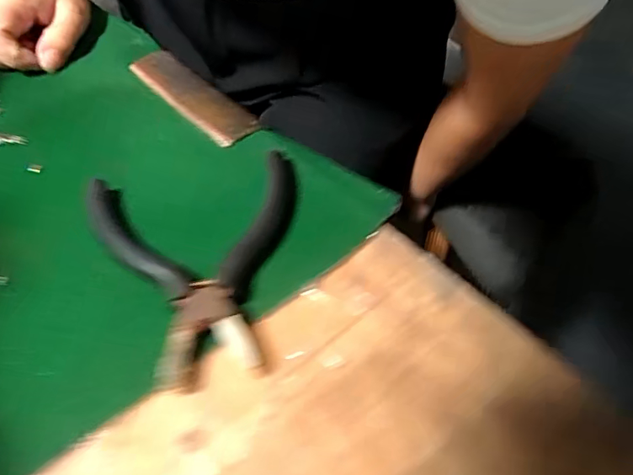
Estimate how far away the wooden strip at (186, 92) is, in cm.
31.8
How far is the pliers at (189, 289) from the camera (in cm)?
23.1
